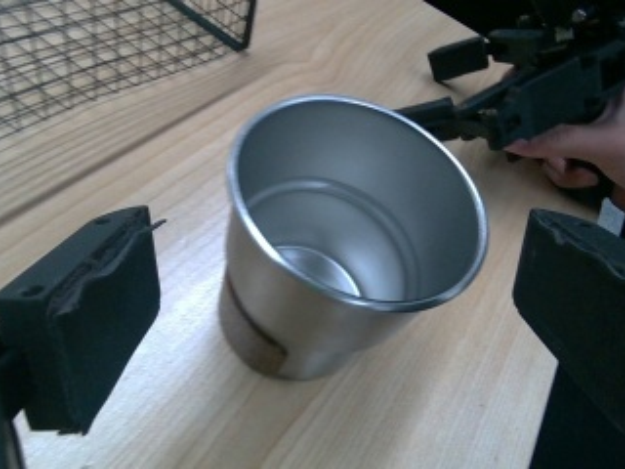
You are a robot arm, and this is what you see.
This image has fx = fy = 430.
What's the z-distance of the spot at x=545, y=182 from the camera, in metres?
0.293 m
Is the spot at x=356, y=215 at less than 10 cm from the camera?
no
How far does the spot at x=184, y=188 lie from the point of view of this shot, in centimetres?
21.1 cm
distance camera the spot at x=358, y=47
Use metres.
0.332 m
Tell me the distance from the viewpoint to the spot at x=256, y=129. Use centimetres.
12.8 cm
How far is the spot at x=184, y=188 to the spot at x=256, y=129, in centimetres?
9.6 cm
